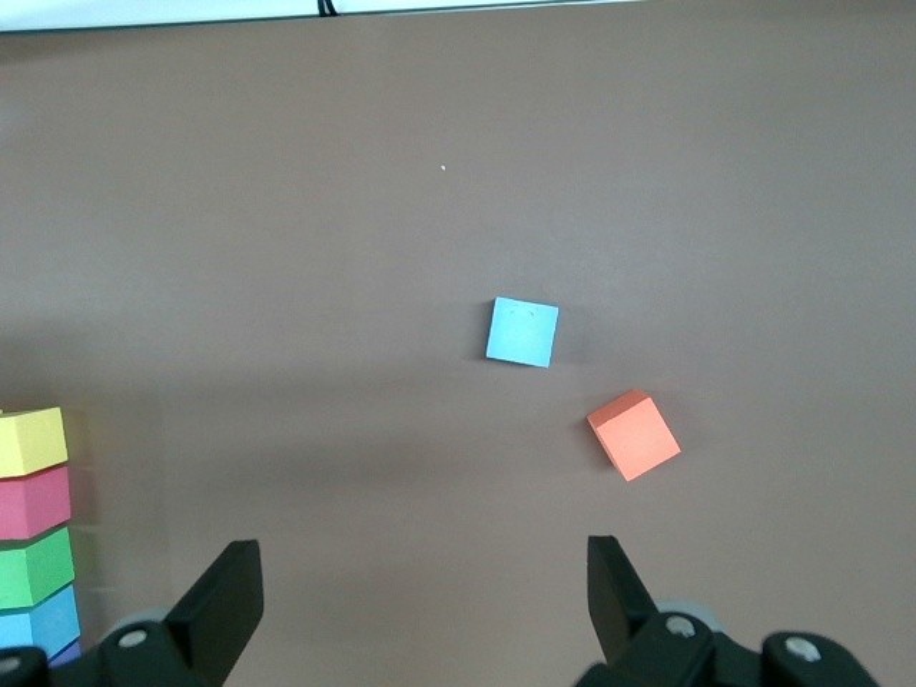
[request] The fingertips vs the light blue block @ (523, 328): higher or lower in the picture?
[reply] lower
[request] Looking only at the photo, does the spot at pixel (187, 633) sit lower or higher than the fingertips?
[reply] lower
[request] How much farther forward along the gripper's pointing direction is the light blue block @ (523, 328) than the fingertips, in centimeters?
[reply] around 37.6 cm
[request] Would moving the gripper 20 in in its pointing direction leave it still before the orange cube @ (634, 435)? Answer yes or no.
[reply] no
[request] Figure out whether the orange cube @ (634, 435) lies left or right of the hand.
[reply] right
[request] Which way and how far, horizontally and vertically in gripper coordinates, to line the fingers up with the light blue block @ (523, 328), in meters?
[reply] right 0.073 m, then up 0.033 m
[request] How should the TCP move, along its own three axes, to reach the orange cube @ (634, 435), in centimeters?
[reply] right 18.2 cm, then down 7.0 cm, then forward 36.4 cm
